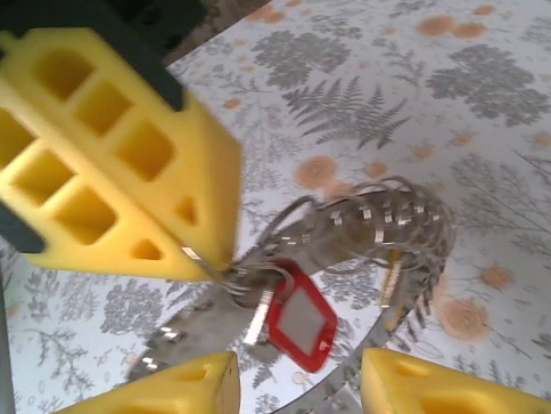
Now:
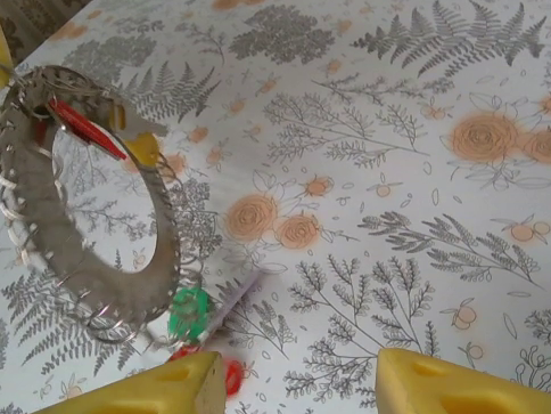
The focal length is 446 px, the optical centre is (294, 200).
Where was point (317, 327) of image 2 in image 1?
out of view
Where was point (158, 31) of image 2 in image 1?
[355, 39]
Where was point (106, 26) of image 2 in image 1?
[303, 19]
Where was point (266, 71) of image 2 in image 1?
[463, 121]
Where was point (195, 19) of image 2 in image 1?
[395, 37]
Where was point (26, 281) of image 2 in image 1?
hidden
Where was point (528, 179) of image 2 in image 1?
out of view
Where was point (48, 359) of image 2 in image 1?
hidden
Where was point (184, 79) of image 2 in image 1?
[373, 102]
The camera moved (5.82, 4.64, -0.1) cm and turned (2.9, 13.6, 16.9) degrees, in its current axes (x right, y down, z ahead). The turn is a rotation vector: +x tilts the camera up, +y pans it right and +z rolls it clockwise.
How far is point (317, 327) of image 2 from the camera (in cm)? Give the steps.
In image 1: out of view, so can't triangulate
Depth ≈ 26.5 cm
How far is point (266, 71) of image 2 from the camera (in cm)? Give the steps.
In image 1: (463, 121)
Lens distortion: small
With the camera's turn undone = (463, 121) rotated by (-2.9, -13.6, -16.9) degrees = (326, 119)
Disparity in x = 326 - 266 = 60 px
Pixels from centre = 326 - 294 = 32 px
Depth = (focal length × move right - pixels from centre × move ahead) / disparity = (446 × 5.82 - 32 × (-0.1)) / 60 = (2595.72 - (-3.2)) / 60 = 2598.92 / 60 = 43.3 cm
